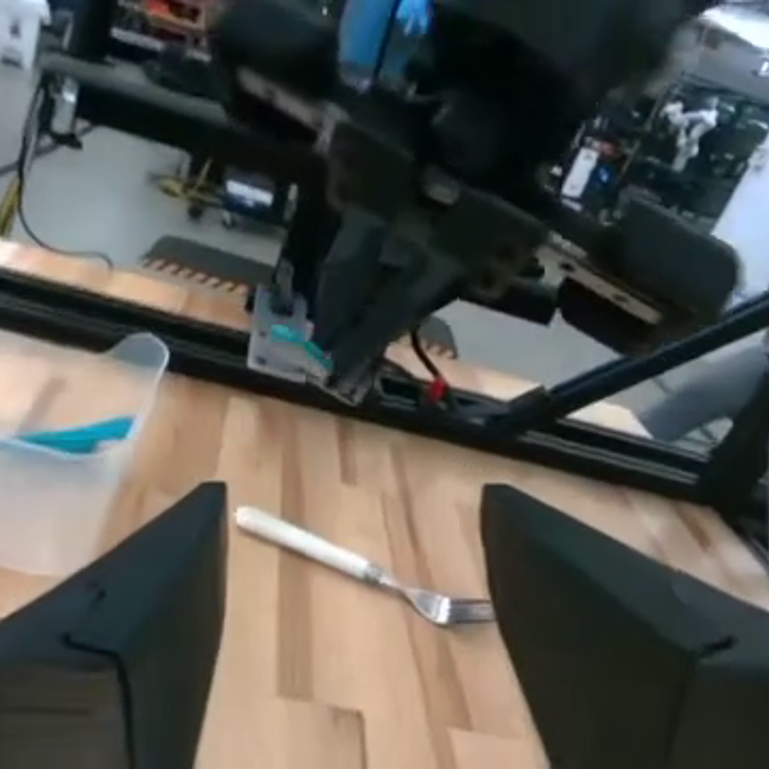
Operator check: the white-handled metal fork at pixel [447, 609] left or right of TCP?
With the gripper as reference, the white-handled metal fork at pixel [447, 609] sits to the right.
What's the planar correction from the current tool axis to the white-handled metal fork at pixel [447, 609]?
In the gripper's own frame, pointing the fingers straight at the white-handled metal fork at pixel [447, 609] calls for a shift of 3.0 in to the right and 7.9 in down.
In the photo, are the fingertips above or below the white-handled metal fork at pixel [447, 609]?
In the photo, the fingertips are above the white-handled metal fork at pixel [447, 609].
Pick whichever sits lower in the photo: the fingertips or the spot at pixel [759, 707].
The spot at pixel [759, 707] is lower in the photo.
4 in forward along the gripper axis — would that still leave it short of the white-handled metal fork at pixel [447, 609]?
yes
